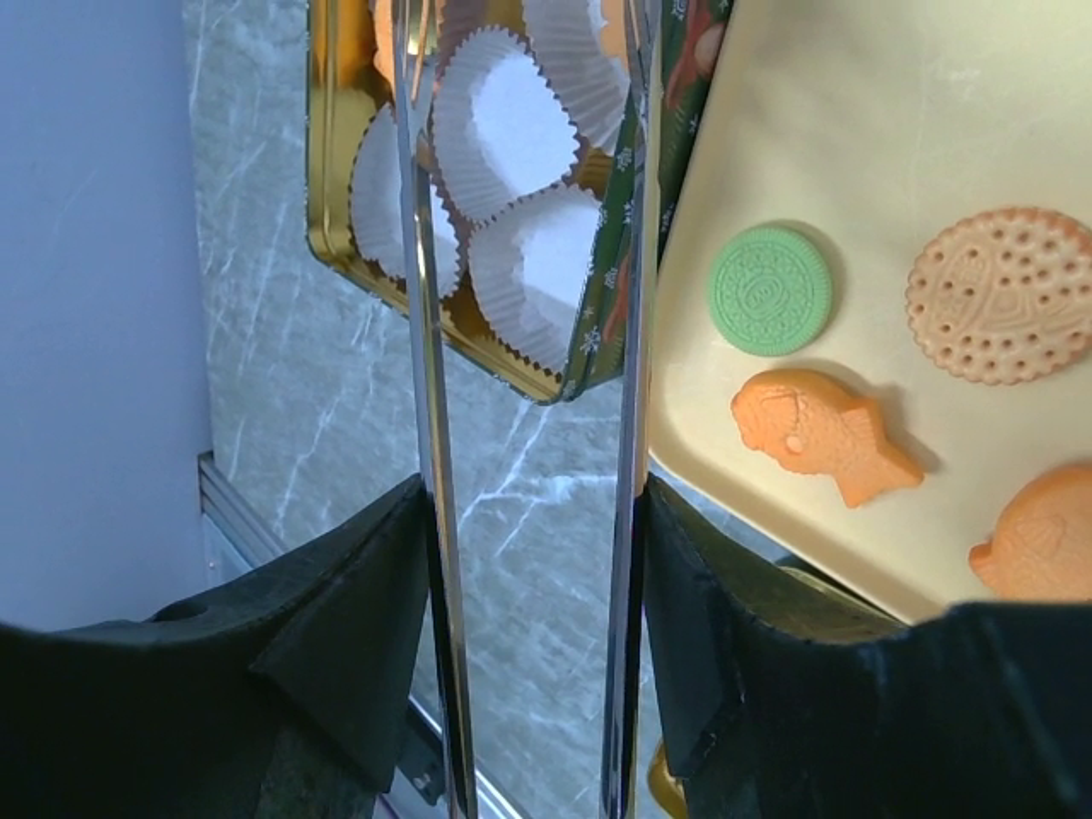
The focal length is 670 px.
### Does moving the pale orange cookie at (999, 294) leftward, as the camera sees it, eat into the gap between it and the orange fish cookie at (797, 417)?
yes

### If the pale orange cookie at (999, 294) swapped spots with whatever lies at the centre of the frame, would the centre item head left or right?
right

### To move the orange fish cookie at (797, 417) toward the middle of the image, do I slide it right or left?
left

